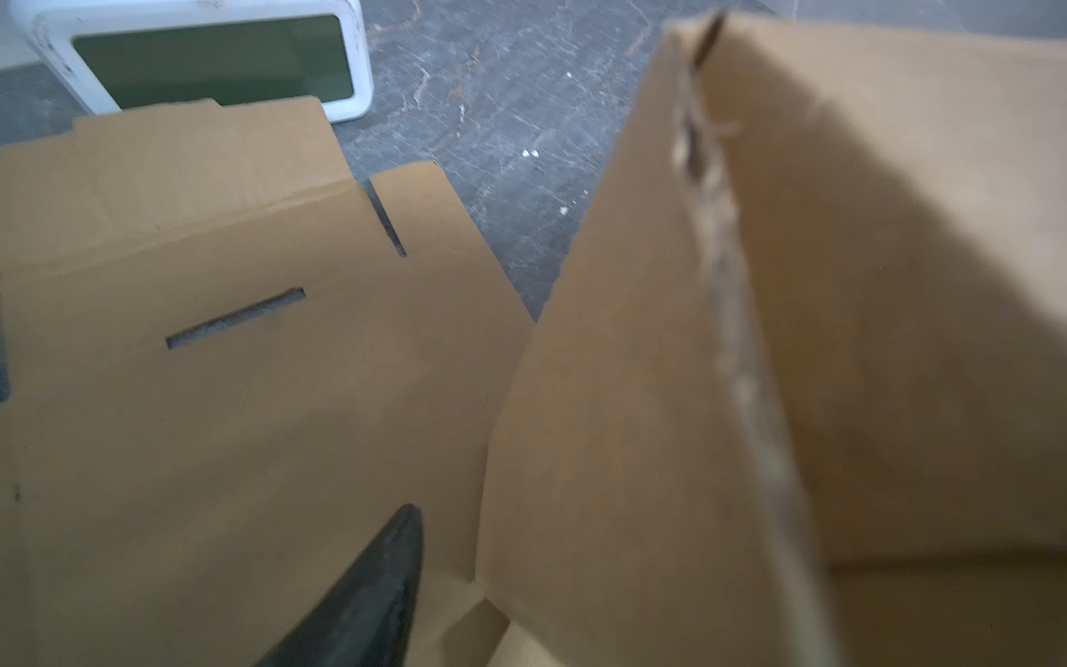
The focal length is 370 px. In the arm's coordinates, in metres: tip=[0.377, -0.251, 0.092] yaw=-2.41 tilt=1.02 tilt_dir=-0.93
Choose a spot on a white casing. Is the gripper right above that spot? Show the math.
White casing: pixel (94, 21)
Going straight down, the gripper lands at: (502, 543)
Gap right in the picture: about -0.185 m
Gap up in the picture: about 0.176 m
Picture right, in the arm's axes = (cos(yaw), sin(yaw)) = (cos(-2.41), sin(-2.41)) = (-0.744, -0.668)
Picture up, in the arm's axes = (-sin(yaw), cos(yaw)) = (0.668, -0.744)
Move = gap right * picture right + gap up * picture up = -0.185 * (-0.744, -0.668) + 0.176 * (0.668, -0.744) = (0.255, -0.007) m
Goal = tip + move = (0.377, -0.251) + (0.255, -0.007) = (0.632, -0.258) m
Length of the move = sqrt(0.255^2 + (-0.007)^2) = 0.255 m
Lined up (within 0.02 m)? 0.255 >= 0.02, so no
